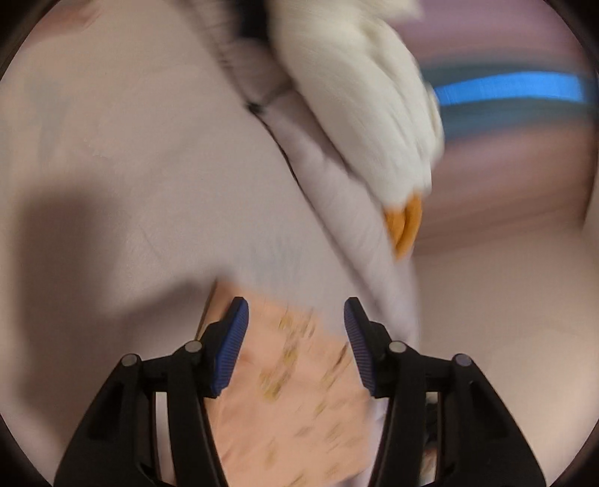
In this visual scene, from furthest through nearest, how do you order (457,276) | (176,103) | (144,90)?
(457,276), (176,103), (144,90)

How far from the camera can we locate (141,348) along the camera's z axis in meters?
0.127

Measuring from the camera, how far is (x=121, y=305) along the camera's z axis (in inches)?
4.82

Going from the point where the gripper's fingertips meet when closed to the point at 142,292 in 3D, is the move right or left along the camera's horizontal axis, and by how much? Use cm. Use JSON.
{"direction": "left", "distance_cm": 11.8}

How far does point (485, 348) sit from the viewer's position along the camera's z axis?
96.2 cm

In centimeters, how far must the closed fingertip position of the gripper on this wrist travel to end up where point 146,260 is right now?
12.2

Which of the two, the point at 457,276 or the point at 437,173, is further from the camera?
the point at 457,276

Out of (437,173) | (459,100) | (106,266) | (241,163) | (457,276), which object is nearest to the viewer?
(106,266)

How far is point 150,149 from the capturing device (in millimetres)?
158

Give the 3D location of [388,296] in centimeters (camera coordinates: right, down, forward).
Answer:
(20.1, 11.6, 49.4)

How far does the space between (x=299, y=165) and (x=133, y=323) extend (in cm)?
25.8

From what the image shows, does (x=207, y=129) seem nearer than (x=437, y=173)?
Yes

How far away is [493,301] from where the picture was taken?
1.065 m

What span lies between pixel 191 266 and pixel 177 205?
5.5 cm

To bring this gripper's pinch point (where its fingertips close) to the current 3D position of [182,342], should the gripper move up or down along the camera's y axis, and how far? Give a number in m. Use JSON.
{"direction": "down", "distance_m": 0.044}

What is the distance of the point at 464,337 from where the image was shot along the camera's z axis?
107.0 centimetres

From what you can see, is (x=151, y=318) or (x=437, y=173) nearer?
(x=151, y=318)

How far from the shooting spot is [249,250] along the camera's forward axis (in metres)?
0.254

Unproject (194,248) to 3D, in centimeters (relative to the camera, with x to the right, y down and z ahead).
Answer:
(-9.5, 0.2, 19.2)

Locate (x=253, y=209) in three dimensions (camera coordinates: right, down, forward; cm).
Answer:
(-5.6, -4.4, 26.8)

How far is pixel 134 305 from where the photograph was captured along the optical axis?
0.132 m

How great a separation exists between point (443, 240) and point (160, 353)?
1.527 metres

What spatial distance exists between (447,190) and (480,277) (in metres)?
0.668

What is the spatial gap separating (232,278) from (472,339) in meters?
1.487

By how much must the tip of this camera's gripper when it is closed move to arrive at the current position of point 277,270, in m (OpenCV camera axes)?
(-0.029, -0.004, 0.158)

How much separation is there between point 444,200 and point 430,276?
1.849ft

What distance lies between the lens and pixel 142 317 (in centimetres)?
13.5
